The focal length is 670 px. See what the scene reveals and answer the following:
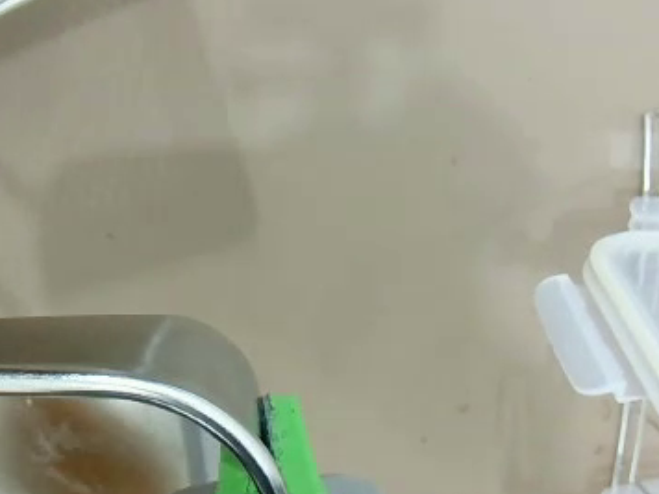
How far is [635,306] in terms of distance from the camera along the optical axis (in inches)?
8.98

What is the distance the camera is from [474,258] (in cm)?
31.7

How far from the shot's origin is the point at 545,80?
301 mm

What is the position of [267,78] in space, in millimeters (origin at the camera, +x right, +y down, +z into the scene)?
(-28, -77, 302)

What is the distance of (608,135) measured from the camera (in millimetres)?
305

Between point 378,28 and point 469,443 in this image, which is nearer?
point 378,28

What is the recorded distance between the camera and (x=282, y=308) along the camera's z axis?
1.059 feet

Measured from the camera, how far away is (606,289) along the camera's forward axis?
242 millimetres

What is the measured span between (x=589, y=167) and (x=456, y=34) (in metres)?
0.09

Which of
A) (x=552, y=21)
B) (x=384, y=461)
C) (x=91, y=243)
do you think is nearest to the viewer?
(x=552, y=21)

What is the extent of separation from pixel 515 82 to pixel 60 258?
0.24m

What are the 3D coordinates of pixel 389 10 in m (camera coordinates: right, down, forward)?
(0.028, -0.108, 0.296)

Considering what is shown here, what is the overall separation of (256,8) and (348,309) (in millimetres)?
148

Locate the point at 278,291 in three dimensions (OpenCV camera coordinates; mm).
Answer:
(-24, 21, 321)

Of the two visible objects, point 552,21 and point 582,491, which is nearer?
point 552,21

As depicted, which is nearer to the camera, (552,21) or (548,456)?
(552,21)

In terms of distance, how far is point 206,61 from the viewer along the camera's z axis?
0.986 ft

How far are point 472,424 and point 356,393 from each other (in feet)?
0.21

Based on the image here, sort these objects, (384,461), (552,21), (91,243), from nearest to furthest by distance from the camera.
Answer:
(552,21), (91,243), (384,461)

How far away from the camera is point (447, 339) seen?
32.5 centimetres

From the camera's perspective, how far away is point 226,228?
315 mm

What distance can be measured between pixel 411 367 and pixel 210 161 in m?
0.14

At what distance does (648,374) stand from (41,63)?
0.29 metres
